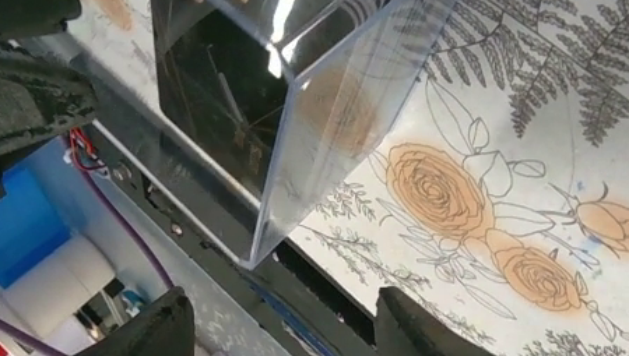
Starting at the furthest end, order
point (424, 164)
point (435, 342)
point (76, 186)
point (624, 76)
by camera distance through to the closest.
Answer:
point (76, 186) > point (424, 164) > point (624, 76) > point (435, 342)

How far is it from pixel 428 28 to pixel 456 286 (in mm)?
114

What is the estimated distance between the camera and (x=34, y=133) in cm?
13.0

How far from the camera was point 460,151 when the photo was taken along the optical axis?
0.578 ft

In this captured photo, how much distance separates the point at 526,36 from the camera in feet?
0.46

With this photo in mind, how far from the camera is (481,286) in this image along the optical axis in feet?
0.70

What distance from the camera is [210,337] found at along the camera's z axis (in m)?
0.60

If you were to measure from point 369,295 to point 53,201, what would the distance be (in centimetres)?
57.3

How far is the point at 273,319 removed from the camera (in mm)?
399

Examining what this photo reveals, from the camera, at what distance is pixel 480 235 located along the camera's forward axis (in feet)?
0.64

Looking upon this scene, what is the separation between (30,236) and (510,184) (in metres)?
0.71

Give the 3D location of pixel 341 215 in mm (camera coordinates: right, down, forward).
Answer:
(11, 16, 251)

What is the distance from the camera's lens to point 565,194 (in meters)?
0.16

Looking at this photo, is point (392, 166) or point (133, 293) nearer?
point (392, 166)

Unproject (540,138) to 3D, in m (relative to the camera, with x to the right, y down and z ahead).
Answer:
(0.056, -0.009, 0.153)

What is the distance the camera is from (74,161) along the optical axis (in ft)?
1.64

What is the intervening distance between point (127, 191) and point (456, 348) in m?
0.39

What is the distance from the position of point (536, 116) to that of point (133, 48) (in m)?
0.20

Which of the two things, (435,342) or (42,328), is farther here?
(42,328)

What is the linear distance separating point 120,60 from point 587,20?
24.2cm

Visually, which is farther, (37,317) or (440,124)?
(37,317)

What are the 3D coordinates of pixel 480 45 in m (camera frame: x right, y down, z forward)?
(0.039, -0.031, 0.149)

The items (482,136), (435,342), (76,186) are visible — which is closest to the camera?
(435,342)
